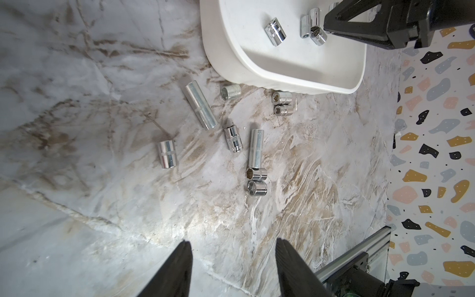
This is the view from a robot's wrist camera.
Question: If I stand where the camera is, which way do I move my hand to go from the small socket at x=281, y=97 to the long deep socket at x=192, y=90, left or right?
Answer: left

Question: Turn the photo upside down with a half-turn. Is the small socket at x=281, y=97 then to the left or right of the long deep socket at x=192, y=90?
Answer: left

